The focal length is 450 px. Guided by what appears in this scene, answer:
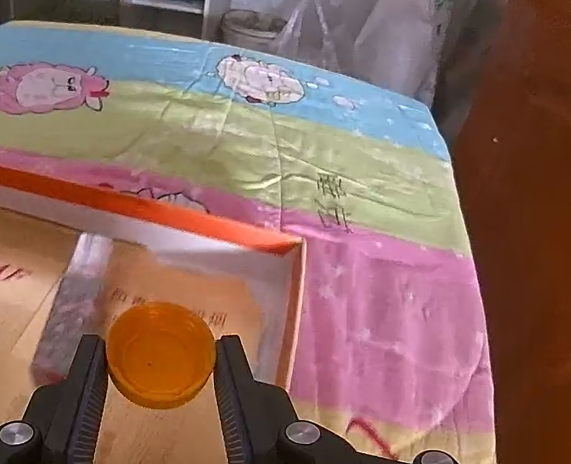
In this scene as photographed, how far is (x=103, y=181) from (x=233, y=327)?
130 millimetres

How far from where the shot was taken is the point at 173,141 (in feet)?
1.003

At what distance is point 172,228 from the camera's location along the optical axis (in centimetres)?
21.4

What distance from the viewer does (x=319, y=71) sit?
0.474m

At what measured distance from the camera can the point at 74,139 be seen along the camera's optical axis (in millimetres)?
285

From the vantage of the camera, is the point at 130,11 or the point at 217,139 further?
the point at 130,11

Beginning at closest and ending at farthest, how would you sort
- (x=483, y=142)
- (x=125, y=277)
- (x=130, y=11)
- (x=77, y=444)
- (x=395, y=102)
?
1. (x=77, y=444)
2. (x=125, y=277)
3. (x=395, y=102)
4. (x=483, y=142)
5. (x=130, y=11)

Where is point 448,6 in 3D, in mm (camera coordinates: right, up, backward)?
(511, 629, -1117)

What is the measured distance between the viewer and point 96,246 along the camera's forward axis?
19.5 centimetres

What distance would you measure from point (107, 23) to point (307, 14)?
89.0 cm

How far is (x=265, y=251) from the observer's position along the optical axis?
21.6cm

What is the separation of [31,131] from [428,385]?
0.309m

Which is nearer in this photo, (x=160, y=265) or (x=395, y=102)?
(x=160, y=265)

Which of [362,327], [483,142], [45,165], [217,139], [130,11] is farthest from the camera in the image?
[130,11]

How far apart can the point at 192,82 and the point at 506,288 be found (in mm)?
542

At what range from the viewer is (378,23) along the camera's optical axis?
125.7 cm

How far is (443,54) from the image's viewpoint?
51.66 inches

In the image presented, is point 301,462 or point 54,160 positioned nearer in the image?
point 301,462

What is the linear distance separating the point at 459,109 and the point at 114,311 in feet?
4.417

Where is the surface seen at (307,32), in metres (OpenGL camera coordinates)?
(0.081, 0.519, -1.102)

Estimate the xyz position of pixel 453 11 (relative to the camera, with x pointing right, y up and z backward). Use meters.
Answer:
(0.559, 0.655, -1.192)

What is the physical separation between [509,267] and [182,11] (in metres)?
1.378

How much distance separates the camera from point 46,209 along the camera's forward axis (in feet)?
0.701
